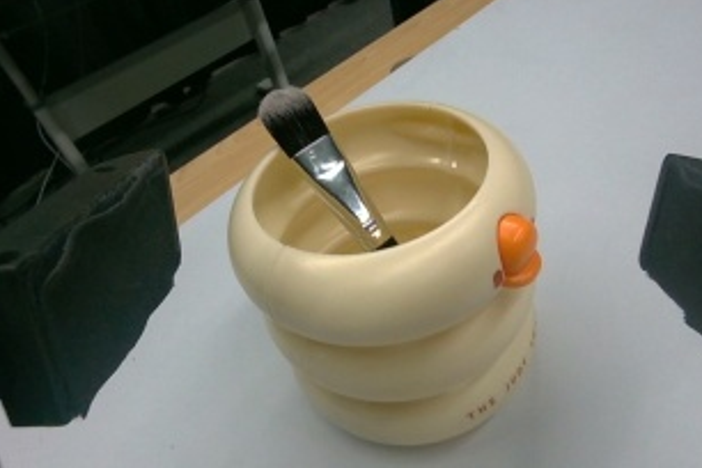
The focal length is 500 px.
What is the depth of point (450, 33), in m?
0.478
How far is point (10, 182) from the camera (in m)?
1.441
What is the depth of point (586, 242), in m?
0.247
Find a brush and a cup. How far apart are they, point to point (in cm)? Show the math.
Brush: pixel (320, 166), depth ~ 18.4 cm
Cup: pixel (393, 285), depth ~ 13.2 cm
Gap across the image ~ 4.3 cm
Depth gap = 18.4 - 13.2 = 5.2 cm
Straight-line distance = sqrt(gap across the image**2 + depth gap**2) = sqrt(4.3**2 + 5.2**2) = 6.7 cm
